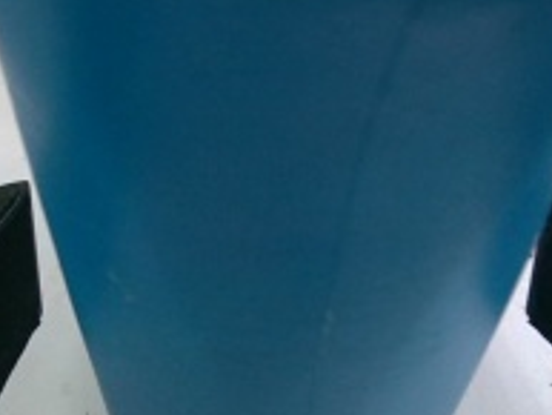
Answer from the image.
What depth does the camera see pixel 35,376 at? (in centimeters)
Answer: About 16.7 centimeters
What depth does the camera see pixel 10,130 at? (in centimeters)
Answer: About 22.6 centimeters
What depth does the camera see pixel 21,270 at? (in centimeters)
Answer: About 8.9 centimeters
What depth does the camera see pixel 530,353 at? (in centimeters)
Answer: About 18.2 centimeters
